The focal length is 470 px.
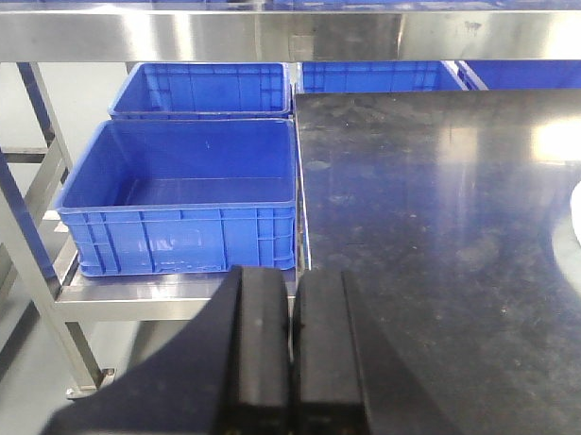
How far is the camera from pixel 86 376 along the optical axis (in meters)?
1.01

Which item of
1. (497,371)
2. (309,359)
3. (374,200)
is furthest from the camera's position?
(374,200)

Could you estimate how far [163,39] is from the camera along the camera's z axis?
0.53 metres

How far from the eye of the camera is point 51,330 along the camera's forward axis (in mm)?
895

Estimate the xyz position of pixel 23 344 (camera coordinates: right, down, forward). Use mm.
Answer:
(-699, 333, 1226)

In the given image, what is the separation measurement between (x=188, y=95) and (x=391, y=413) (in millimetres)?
1384

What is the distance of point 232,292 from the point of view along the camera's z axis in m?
0.11

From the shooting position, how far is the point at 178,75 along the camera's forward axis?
1.32 metres

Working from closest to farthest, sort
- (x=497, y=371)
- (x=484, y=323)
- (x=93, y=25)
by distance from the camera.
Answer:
(x=497, y=371) → (x=484, y=323) → (x=93, y=25)

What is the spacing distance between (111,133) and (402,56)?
721mm

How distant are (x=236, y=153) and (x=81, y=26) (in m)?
0.59

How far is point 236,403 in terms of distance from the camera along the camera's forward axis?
0.08 meters

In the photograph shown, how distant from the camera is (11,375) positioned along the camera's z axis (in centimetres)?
115.7

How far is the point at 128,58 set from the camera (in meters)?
0.55

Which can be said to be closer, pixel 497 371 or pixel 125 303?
pixel 497 371

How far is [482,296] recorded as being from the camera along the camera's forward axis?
0.34 m

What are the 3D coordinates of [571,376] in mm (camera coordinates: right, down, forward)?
(171, 97, 296)

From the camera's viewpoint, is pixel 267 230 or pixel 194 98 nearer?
pixel 267 230

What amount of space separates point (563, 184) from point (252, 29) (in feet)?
1.19

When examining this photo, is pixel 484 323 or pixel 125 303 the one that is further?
pixel 125 303

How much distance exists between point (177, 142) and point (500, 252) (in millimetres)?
841

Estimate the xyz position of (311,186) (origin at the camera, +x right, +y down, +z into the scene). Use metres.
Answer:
(0.020, -0.030, 0.446)

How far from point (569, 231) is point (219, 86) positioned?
1.11 m
